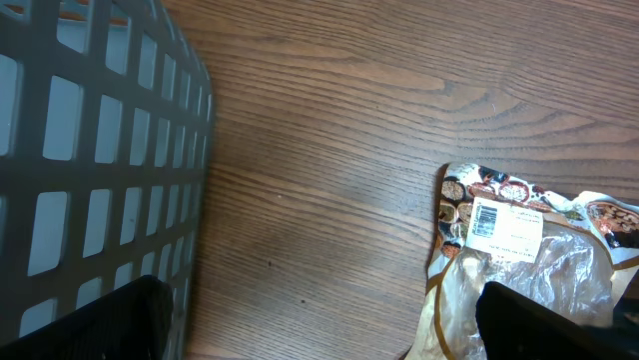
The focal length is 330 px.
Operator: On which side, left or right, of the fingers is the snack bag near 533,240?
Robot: Right.
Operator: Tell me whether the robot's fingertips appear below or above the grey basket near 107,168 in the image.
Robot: The robot's fingertips appear below the grey basket near 107,168 in the image.
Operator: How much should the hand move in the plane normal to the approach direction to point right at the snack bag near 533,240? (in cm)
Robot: You'd move 16.1 cm to the right and 7.4 cm down.
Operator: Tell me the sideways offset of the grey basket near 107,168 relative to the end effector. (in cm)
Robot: 8.8 cm to the left or so.
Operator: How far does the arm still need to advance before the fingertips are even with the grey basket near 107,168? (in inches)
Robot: 2.0 in from the fingertips.
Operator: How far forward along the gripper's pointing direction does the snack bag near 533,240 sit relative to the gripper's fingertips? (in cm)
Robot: Looks like 12.8 cm.
